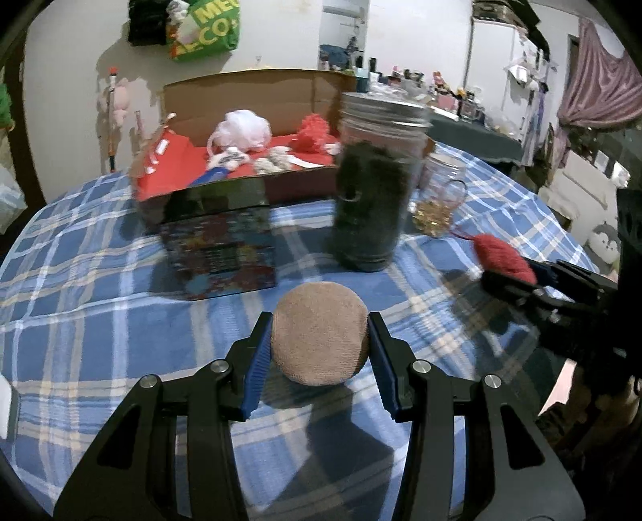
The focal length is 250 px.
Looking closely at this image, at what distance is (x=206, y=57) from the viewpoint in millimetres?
813

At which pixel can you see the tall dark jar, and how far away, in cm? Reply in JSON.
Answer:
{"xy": [375, 188], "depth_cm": 14.8}

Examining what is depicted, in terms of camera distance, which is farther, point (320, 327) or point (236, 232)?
point (236, 232)

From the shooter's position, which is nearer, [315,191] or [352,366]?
[352,366]

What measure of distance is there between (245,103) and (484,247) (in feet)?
1.418

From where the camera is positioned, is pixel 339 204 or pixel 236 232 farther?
pixel 339 204

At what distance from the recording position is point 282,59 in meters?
0.979

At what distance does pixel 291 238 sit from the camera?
0.699ft

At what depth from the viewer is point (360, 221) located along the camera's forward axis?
166 millimetres

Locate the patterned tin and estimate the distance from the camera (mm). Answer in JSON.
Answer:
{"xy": [219, 247], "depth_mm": 138}

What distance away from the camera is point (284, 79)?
1.213ft

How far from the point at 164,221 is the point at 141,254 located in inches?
3.98

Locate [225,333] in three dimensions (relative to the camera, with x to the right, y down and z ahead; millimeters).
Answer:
(-58, 48, 142)

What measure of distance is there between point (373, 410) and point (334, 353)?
4.8 centimetres

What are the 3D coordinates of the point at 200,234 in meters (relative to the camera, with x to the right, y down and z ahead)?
(-0.067, -0.012, 0.129)

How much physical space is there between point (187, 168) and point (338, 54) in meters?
4.196

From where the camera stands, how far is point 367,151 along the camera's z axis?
0.135 metres

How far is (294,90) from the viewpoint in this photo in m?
0.391

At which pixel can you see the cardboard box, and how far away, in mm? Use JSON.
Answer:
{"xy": [274, 98], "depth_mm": 388}

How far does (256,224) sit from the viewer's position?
137 mm
